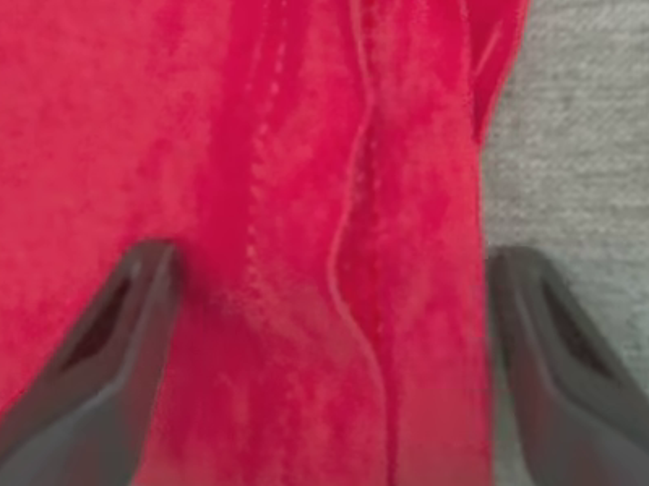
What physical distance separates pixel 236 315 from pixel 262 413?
0.013 meters

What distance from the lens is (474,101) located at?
94mm

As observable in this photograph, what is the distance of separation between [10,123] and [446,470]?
0.074m

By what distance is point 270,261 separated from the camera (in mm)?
99

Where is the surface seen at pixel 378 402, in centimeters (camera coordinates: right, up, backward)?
(0.7, -2.0, -10.0)

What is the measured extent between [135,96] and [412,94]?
0.120 feet

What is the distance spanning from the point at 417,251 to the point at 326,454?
0.028 meters

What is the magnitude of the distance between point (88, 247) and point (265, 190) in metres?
0.027

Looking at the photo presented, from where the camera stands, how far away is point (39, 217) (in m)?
0.109

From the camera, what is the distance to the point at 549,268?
0.308ft

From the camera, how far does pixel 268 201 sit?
0.099 m

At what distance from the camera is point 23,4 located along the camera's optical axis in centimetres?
10.5

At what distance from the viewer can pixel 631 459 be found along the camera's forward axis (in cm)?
7.4

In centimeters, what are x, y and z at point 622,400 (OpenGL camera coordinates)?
(2.9, -1.5, -7.9)

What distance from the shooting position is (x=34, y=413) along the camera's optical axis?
0.252 ft

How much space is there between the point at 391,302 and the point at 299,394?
17mm

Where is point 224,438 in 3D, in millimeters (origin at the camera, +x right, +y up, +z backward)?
(-13, -26, -106)

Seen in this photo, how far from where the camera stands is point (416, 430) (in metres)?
0.100
